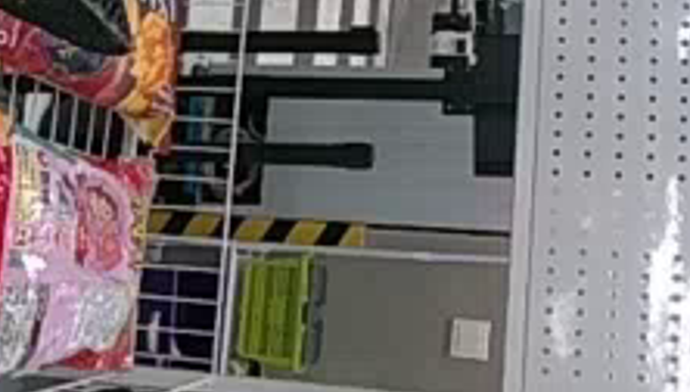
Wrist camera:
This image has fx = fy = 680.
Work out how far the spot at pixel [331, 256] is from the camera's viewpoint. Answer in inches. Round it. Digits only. 90
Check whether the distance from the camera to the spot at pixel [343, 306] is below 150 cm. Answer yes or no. no
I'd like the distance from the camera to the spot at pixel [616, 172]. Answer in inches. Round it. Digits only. 21
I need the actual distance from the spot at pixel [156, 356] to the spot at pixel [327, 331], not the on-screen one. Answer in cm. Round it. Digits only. 60
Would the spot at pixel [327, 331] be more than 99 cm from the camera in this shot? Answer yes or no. yes
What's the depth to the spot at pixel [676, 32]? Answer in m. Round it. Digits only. 0.54
